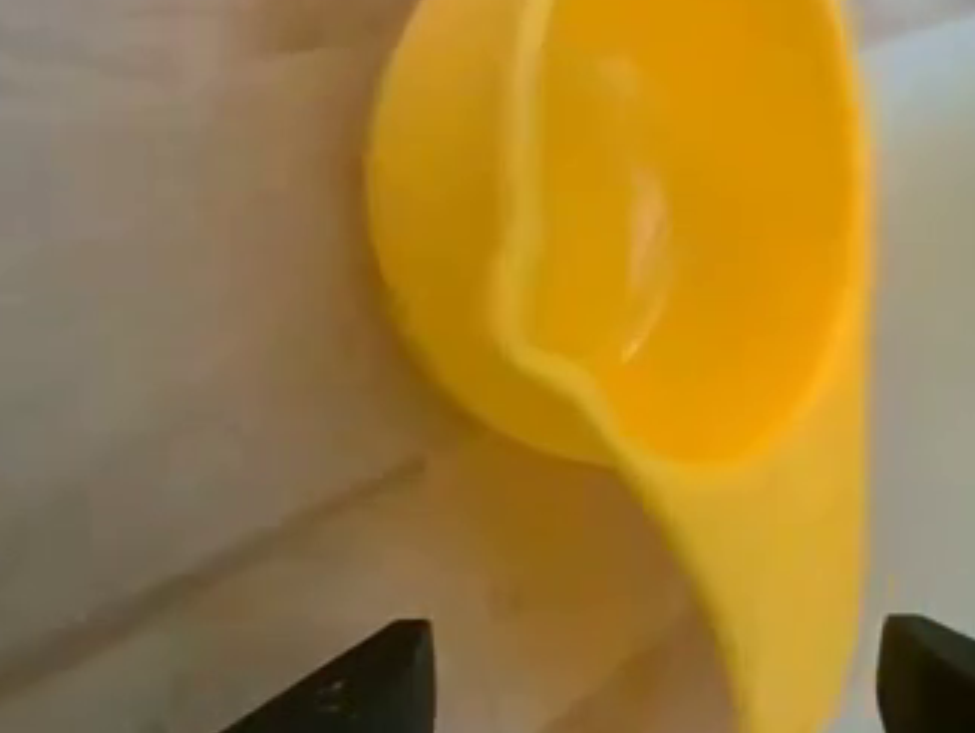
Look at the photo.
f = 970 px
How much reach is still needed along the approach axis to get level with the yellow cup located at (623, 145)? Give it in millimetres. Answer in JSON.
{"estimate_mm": 35}
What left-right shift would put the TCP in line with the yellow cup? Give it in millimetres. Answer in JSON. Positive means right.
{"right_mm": -2}
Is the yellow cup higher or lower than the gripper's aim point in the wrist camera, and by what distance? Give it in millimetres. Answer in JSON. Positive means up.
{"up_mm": 56}
